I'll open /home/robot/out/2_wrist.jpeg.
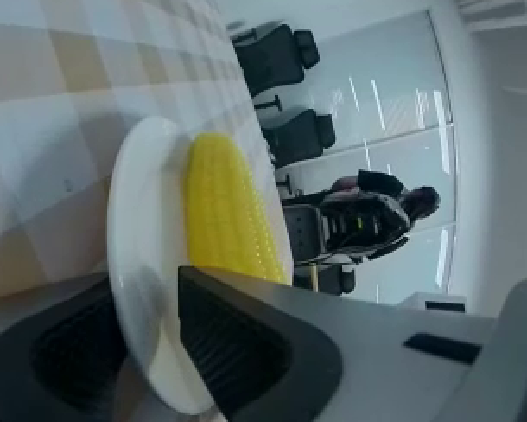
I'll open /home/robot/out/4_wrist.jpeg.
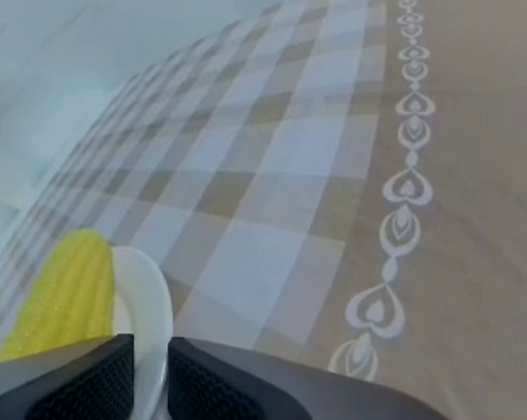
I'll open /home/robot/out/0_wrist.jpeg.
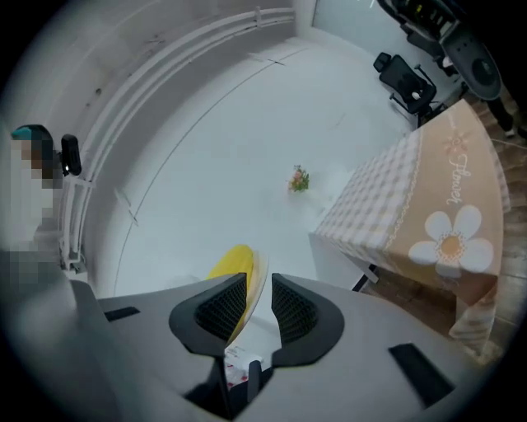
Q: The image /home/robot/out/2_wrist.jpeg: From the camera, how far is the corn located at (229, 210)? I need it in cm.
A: 14.5 centimeters
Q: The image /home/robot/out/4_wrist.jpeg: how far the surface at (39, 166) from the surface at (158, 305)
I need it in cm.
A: 57.7 centimeters
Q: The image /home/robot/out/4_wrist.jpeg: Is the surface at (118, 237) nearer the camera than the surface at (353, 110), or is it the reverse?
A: the surface at (353, 110)
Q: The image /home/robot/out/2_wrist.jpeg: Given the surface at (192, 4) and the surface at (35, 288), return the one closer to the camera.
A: the surface at (35, 288)
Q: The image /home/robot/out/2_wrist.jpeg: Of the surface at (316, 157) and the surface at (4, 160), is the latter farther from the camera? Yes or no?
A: no
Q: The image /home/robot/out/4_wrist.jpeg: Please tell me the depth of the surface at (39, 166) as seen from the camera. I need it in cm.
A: 43.1 centimeters
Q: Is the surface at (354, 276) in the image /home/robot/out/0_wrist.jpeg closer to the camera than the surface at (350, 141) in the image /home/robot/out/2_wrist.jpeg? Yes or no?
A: yes
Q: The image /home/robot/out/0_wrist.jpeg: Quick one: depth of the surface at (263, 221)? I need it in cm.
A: 86.7 centimeters
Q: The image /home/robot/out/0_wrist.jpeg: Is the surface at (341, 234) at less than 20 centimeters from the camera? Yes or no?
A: no
